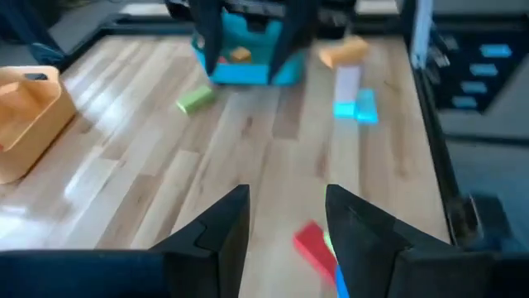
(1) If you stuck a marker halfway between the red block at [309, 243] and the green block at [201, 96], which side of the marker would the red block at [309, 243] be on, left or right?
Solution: Right
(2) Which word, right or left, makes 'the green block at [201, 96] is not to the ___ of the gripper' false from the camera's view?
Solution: Left
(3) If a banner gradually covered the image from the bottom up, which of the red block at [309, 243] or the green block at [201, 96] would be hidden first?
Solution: The red block
